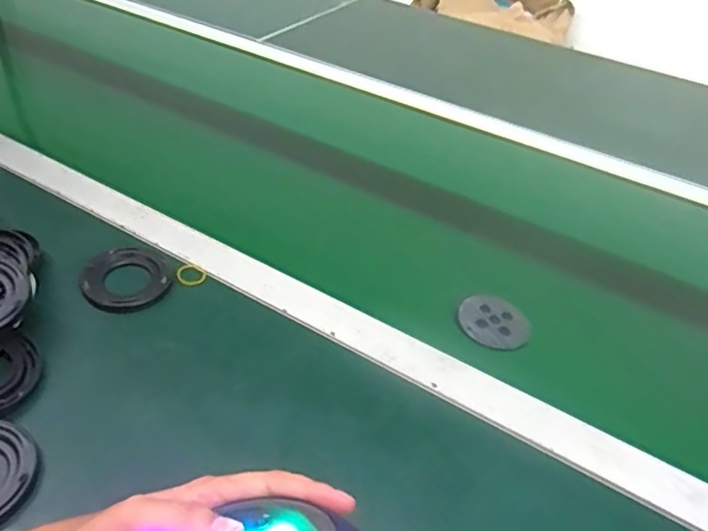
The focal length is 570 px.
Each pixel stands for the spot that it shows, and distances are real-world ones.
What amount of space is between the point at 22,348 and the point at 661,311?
57.9 centimetres

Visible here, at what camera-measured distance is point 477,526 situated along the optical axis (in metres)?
0.367

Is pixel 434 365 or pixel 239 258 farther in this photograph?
pixel 239 258

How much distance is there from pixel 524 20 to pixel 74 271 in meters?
2.077

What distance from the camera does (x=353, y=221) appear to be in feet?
2.540

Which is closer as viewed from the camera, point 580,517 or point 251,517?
point 251,517

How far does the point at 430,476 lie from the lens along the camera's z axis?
15.27 inches

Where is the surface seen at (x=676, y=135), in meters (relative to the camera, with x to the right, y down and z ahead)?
(0.463, -0.188, 0.864)

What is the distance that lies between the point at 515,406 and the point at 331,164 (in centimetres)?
40.1

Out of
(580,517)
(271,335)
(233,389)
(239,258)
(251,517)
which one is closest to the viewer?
(251,517)

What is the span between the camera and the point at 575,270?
2.085ft

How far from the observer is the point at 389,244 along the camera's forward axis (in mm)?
769

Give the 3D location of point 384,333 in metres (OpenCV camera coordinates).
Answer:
(0.025, 0.058, 0.487)

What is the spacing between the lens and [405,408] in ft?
1.388

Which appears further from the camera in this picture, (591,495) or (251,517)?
(591,495)

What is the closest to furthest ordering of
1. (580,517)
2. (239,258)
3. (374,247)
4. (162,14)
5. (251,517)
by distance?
(251,517) < (580,517) < (239,258) < (374,247) < (162,14)

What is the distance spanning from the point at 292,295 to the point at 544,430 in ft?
0.746

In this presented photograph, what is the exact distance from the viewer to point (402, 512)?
0.363m

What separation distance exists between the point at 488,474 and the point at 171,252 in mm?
324

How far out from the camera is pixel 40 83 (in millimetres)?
876

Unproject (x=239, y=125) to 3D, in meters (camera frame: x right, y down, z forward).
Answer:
(-0.157, -0.191, 0.774)

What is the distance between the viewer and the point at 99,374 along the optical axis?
0.414 m

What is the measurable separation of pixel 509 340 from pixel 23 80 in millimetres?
853
